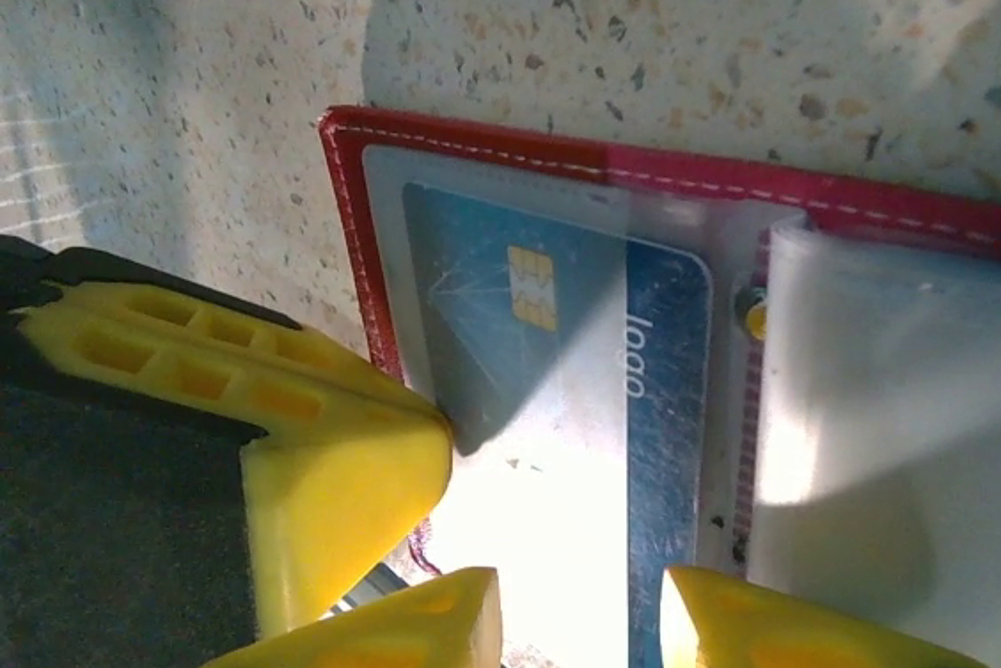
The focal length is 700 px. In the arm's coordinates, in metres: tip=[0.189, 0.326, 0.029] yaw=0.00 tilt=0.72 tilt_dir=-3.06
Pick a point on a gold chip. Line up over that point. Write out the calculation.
Gold chip: pixel (528, 288)
Spot straight below the gripper: (642, 543)
Offset right in the image ≈ -0.019 m
Offset up in the image ≈ 0.036 m
Image right, in the arm's axes = (cos(yaw), sin(yaw)) = (cos(0.00), sin(0.00)) = (1.000, 0.000)
Image up, in the arm's axes = (-sin(yaw), cos(yaw)) = (0.000, 1.000)
Move = offset right · image right + offset up · image up = -0.019 · (1.000, 0.000) + 0.036 · (0.000, 1.000) = (-0.019, 0.036) m
Target = tip + move = (0.189, 0.326) + (-0.019, 0.036) = (0.170, 0.362) m
Length of the move = √((-0.019)² + 0.036²) = 0.041 m
Lined up to begin with (within 0.02 m)? 0.041 ≥ 0.02, so no
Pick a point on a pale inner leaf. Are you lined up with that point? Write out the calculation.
Pale inner leaf: pixel (923, 425)
Spot straight below the gripper: (642, 543)
Offset right in the image ≈ 0.033 m
Offset up in the image ≈ 0.039 m
Image right, in the arm's axes = (cos(yaw), sin(yaw)) = (cos(0.00), sin(0.00)) = (1.000, 0.000)
Image up, in the arm's axes = (-sin(yaw), cos(yaw)) = (0.000, 1.000)
Move = offset right · image right + offset up · image up = 0.033 · (1.000, 0.000) + 0.039 · (0.000, 1.000) = (0.033, 0.039) m
Target = tip + move = (0.189, 0.326) + (0.033, 0.039) = (0.222, 0.365) m
Length of the move = √(0.033² + 0.039²) = 0.051 m
Lined up (within 0.02 m)? 0.051 ≥ 0.02, so no
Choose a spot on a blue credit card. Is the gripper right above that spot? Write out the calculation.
Blue credit card: pixel (533, 381)
Spot straight below the gripper: (642, 543)
Offset right in the image ≈ -0.020 m
Offset up in the image ≈ 0.021 m
Image right, in the arm's axes = (cos(yaw), sin(yaw)) = (cos(0.00), sin(0.00)) = (1.000, 0.000)
Image up, in the arm's axes = (-sin(yaw), cos(yaw)) = (0.000, 1.000)
Move = offset right · image right + offset up · image up = -0.020 · (1.000, 0.000) + 0.021 · (0.000, 1.000) = (-0.020, 0.021) m
Target = tip + move = (0.189, 0.326) + (-0.020, 0.021) = (0.169, 0.347) m
Length of the move = √((-0.020)² + 0.021²) = 0.029 m
Lined up (within 0.02 m)? 0.029 ≥ 0.02, so no
